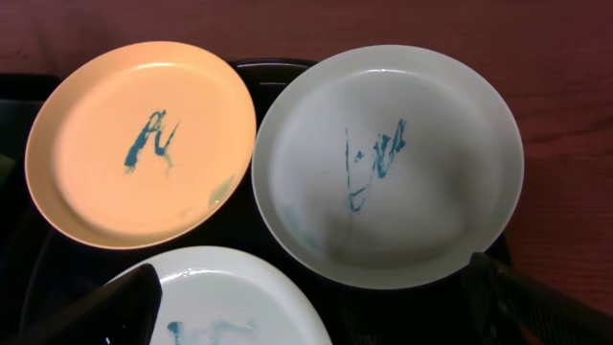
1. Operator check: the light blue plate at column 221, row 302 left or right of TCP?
From the hand's current position, the light blue plate at column 221, row 302 is to the left.
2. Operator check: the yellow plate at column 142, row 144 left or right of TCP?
From the hand's current position, the yellow plate at column 142, row 144 is to the left.
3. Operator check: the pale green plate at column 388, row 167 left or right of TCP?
From the hand's current position, the pale green plate at column 388, row 167 is to the right.
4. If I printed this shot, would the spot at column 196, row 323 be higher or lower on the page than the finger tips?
In the shot, the spot at column 196, row 323 appears lower than the finger tips.
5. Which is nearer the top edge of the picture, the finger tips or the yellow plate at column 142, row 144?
The yellow plate at column 142, row 144 is closer to the top edge than the finger tips.
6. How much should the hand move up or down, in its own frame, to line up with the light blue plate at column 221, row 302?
Measured in the wrist cam image, the light blue plate at column 221, row 302's vertical distance from the end effector's aim line is 9.3cm down.
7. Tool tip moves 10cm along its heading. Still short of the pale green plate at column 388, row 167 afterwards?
yes
